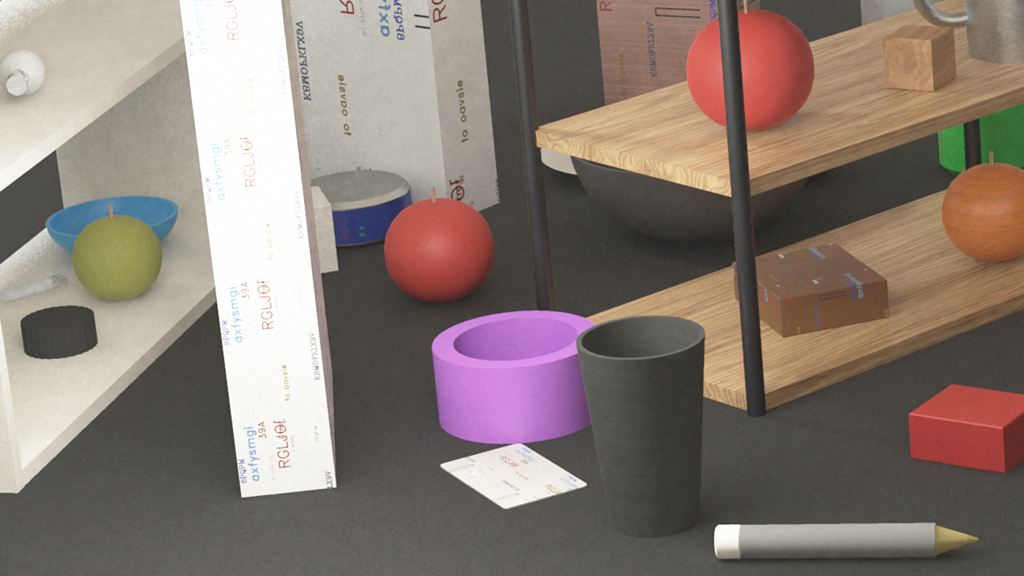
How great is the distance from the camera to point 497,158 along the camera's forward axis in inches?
103.42

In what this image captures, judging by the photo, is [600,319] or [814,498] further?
[600,319]

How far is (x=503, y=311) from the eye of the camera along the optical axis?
228.6 cm

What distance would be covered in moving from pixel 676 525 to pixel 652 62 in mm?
799

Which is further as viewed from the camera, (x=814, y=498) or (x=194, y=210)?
(x=194, y=210)

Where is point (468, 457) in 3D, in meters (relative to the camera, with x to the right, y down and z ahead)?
(-0.026, 0.100, 2.037)

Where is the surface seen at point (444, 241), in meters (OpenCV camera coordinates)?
(-0.045, -0.031, 2.276)

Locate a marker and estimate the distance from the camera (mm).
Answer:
(836, 541), 1839 mm

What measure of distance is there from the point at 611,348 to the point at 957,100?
34.9 centimetres

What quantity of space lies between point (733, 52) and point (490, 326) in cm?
25.1

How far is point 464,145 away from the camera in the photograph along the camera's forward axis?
2.477 metres

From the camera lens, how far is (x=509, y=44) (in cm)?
294.8

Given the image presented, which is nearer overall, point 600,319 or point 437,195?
point 600,319

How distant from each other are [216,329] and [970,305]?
1.649ft

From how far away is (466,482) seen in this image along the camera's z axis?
6.562ft

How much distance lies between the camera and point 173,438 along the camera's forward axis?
2.115 metres

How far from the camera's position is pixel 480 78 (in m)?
2.479

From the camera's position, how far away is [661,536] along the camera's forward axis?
189.8 cm
